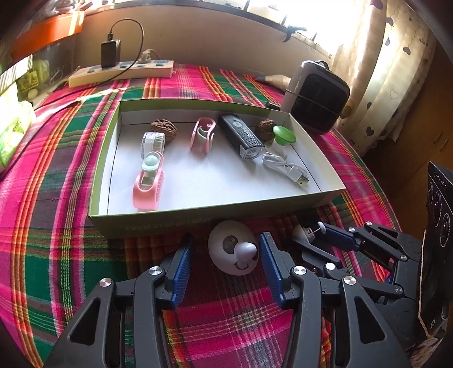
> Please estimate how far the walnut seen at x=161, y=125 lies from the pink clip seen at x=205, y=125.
5.4 centimetres
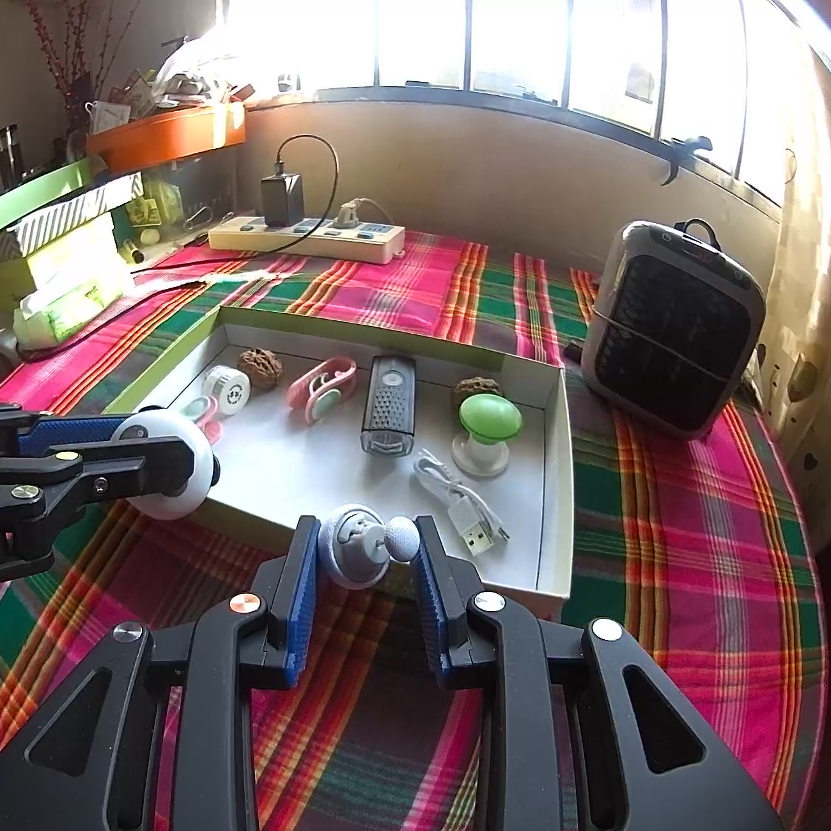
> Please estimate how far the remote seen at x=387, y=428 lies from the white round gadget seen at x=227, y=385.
9.6 centimetres
